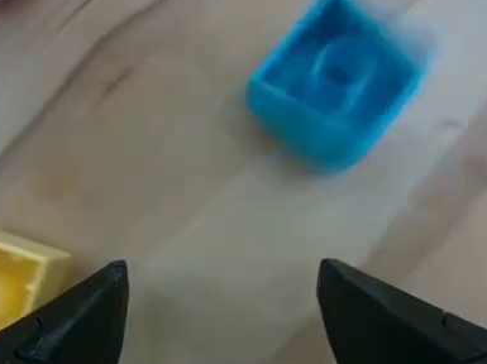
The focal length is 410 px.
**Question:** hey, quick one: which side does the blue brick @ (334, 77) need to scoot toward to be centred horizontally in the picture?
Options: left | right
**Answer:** left

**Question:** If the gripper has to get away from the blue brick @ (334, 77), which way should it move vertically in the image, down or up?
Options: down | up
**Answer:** down

